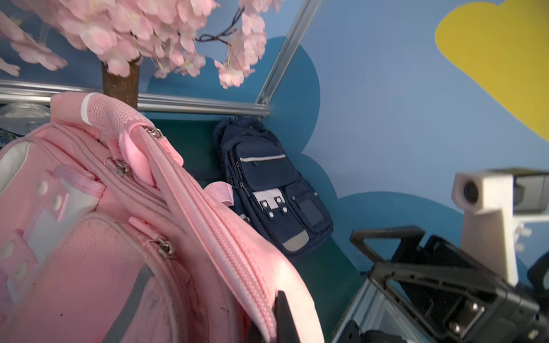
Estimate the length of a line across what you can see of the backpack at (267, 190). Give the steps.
Real span ≈ 42.4 cm
Endpoints: (218, 123), (311, 251)
Span in pixels = √((311 - 218)² + (251 - 123)²) = 158 px
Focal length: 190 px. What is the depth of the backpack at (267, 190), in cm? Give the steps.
Depth = focal length × real span / span in pixels = 190 × 42.4 / 158 = 51.0 cm
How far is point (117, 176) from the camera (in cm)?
14.7
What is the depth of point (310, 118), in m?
0.647
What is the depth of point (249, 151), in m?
0.551
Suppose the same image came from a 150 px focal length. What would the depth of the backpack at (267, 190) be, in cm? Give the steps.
Depth = focal length × real span / span in pixels = 150 × 42.4 / 158 = 40.3 cm
